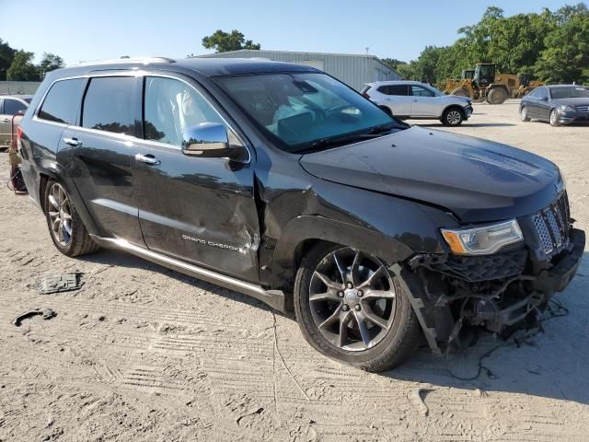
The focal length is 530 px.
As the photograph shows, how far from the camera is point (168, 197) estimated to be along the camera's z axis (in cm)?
379

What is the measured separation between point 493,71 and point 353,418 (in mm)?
41431

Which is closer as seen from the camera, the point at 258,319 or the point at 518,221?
the point at 518,221

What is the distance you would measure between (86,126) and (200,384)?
2.68 metres

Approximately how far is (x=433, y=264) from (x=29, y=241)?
494 centimetres

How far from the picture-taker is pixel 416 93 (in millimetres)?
20094

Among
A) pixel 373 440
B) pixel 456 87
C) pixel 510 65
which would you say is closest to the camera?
pixel 373 440

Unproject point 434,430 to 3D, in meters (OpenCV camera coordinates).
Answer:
(0.69, 1.03, 2.60)

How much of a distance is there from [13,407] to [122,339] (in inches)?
33.2

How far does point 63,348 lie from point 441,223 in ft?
8.50

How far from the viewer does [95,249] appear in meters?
5.26

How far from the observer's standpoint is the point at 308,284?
10.5 feet

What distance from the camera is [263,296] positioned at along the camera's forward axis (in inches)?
136

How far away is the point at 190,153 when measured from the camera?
3357 millimetres

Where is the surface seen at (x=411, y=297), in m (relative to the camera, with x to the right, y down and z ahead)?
(0.61, 0.40, 2.72)

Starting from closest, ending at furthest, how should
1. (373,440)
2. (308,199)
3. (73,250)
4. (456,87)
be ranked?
(373,440) < (308,199) < (73,250) < (456,87)

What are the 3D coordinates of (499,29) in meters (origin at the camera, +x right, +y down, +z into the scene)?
(27.04, -25.34, 69.38)

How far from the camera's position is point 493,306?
108 inches

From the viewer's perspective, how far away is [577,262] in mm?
3049

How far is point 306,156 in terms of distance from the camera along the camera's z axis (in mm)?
3199

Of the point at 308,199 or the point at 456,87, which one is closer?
the point at 308,199

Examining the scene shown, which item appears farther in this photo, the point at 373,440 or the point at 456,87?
the point at 456,87

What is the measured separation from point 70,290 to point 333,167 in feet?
9.01
